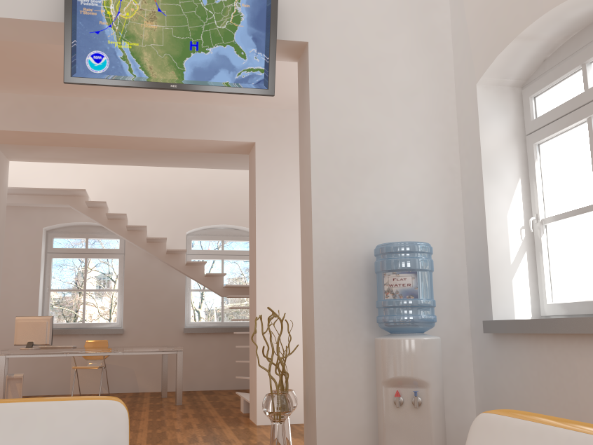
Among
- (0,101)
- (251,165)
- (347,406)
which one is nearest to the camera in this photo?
(347,406)

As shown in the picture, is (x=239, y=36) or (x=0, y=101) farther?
(x=0, y=101)

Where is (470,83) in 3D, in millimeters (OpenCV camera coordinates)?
(1233, -983, 4435)

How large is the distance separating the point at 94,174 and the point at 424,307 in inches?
305

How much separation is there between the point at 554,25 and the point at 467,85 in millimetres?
821

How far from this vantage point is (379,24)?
15.2 ft

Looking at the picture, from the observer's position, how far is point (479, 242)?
428 centimetres

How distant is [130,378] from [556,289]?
7.41m

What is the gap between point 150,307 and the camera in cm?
1009

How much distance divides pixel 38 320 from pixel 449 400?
18.8 ft

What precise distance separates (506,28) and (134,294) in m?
7.65

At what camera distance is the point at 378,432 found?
3.87 metres

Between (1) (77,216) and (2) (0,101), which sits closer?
(2) (0,101)

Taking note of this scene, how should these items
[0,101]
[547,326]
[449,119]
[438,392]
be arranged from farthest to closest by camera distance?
[0,101] → [449,119] → [438,392] → [547,326]

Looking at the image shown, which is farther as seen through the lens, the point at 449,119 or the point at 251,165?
the point at 251,165

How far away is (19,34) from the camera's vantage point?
426 cm

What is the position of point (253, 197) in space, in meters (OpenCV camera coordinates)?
(-0.48, -0.27, 6.88)

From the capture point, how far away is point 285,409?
156 inches

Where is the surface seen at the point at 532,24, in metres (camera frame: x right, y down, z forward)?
(1.40, -1.18, 3.74)

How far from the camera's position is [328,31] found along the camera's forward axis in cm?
452

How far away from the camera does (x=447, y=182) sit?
452 centimetres

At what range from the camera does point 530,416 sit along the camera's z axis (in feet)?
6.84

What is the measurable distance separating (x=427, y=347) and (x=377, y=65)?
2.06 metres
